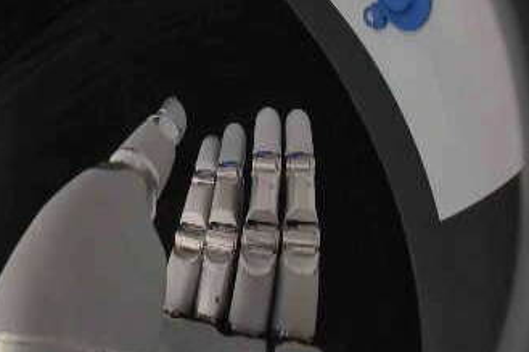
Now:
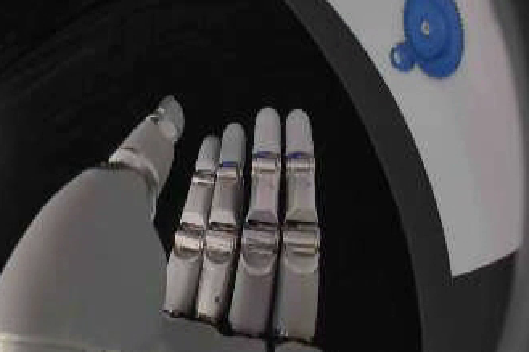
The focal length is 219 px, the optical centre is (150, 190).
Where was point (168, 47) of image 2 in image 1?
[157, 35]
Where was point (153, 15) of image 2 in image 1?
[141, 4]
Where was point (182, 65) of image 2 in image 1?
[171, 51]
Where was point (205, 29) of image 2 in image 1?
[193, 16]
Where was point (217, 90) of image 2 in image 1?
[207, 75]
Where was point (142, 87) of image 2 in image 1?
[132, 76]
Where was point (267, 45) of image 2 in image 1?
[255, 28]
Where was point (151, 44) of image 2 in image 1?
[141, 33]
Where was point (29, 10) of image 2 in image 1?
[17, 7]
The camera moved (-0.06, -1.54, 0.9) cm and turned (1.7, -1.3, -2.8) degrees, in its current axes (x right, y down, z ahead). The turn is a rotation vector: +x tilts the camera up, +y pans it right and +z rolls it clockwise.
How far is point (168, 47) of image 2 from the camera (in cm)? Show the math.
Match in image 1: (157, 35)
Lens distortion: too large to triangulate
Depth: about 80.2 cm
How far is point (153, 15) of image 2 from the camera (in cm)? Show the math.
Match in image 1: (141, 4)
Lens distortion: too large to triangulate
Depth: about 87.7 cm
